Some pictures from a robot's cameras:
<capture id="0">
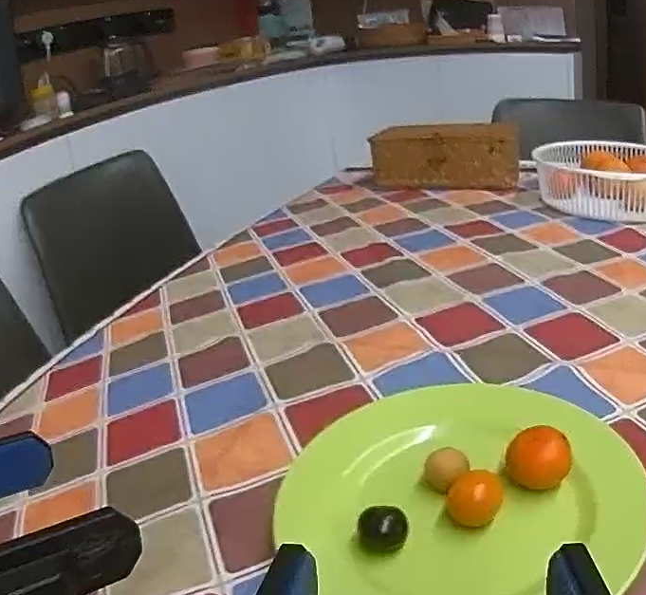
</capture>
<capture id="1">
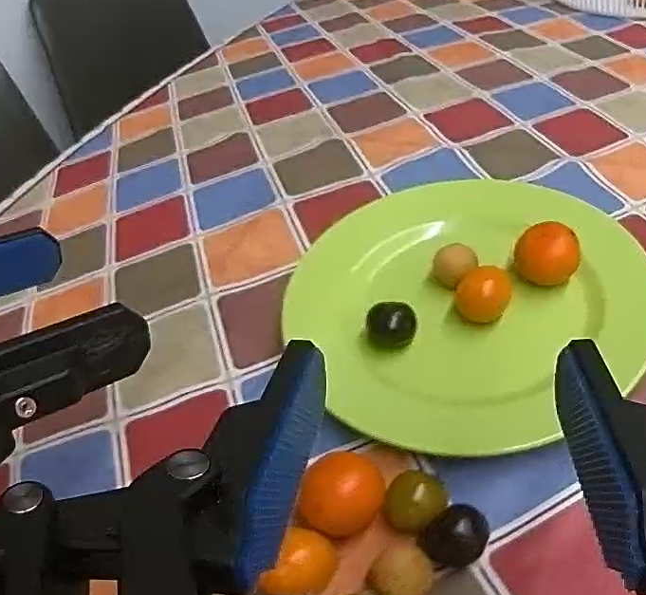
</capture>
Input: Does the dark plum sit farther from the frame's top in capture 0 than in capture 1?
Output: yes
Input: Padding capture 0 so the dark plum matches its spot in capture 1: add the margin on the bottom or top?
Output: bottom
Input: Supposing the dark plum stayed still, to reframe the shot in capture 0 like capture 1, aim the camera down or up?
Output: down
